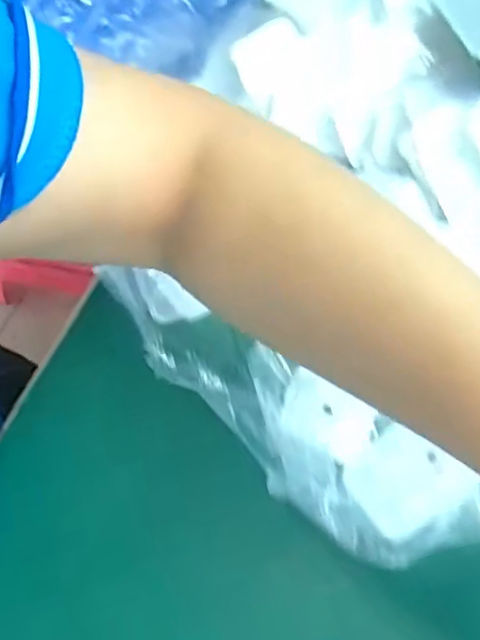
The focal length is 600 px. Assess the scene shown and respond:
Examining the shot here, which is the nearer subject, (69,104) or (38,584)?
(69,104)

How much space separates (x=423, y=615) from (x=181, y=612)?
0.123m

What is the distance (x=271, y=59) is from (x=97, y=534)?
28.9 centimetres

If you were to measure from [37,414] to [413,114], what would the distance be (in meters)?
0.263

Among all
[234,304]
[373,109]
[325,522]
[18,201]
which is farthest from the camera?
[373,109]

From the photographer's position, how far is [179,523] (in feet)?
1.081

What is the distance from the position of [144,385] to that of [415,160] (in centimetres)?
19.8

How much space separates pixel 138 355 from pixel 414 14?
0.251 metres

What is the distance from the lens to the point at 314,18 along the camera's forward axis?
35.7cm

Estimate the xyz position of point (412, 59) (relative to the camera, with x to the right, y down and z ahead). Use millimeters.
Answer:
(98, -149, 350)

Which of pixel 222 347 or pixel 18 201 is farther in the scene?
pixel 222 347

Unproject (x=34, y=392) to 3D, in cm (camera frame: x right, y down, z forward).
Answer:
(-11.0, 3.9, 31.3)

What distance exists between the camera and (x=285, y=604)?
0.326m

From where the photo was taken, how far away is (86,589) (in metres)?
0.310

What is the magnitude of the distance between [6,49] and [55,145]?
0.028 m

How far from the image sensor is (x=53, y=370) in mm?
315

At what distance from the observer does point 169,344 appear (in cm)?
32.8

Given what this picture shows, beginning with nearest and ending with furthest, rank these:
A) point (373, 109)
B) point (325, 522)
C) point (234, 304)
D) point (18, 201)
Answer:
point (18, 201) → point (234, 304) → point (325, 522) → point (373, 109)

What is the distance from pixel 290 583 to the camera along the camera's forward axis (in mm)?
330

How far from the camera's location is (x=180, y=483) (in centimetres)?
33.4

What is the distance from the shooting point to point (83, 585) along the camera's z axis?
31.0 cm

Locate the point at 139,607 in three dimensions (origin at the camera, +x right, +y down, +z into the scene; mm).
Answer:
(-52, 148, 314)

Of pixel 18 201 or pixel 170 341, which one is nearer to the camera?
pixel 18 201
